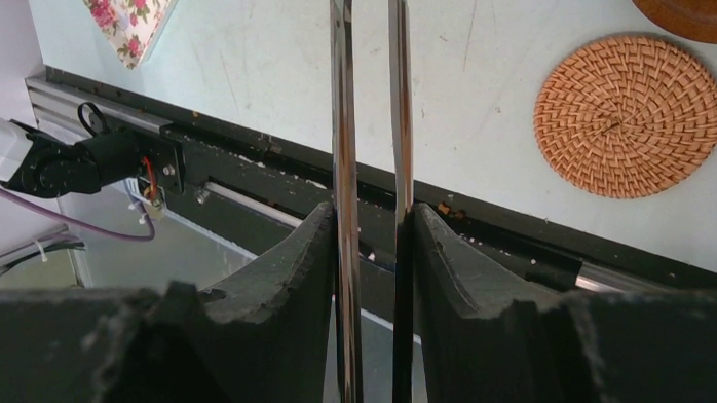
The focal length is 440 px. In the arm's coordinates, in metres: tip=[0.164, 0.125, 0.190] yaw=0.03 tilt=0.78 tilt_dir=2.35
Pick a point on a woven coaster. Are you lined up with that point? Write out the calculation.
Woven coaster: pixel (629, 109)
Going straight down, the gripper lands at: (530, 103)
Gap right in the picture ~ 0.058 m
Gap up in the picture ~ 0.004 m
Picture right, in the arm's axes = (cos(yaw), sin(yaw)) = (cos(0.03), sin(0.03)) = (1.000, 0.030)
Picture up, in the arm's axes = (-sin(yaw), cos(yaw)) = (-0.030, 1.000)
Move = gap right * picture right + gap up * picture up = 0.058 * (1.000, 0.030) + 0.004 * (-0.030, 1.000) = (0.058, 0.006) m
New position = tip + move = (0.164, 0.125) + (0.058, 0.006) = (0.222, 0.131) m
Distance to move = sqrt(0.058**2 + 0.006**2) = 0.058 m
Lined up (within 0.02 m)? 0.058 >= 0.02, so no
